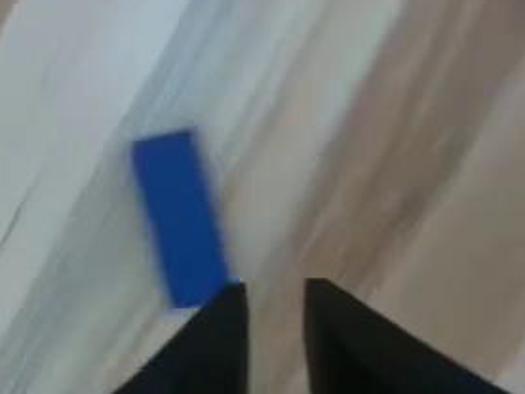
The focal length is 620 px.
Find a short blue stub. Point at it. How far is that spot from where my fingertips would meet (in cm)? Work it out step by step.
Where the fingertips would meet: pixel (272, 308), depth ≈ 11.0 cm
Short blue stub: pixel (179, 217), depth ≈ 17.7 cm
Forward = object depth − fingertip depth = 17.7 − 11.0 = 6.7 cm
Right of the fingertips ≈ -2.0 cm
Down from the fingertips ≈ -1.4 cm
Total distance = √(forward² + right² + down²) = √(6.7² + (-2.0)² + (-1.4)²) = 7.1 cm
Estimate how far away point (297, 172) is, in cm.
17.6
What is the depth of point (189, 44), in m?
0.174
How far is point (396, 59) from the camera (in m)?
0.171
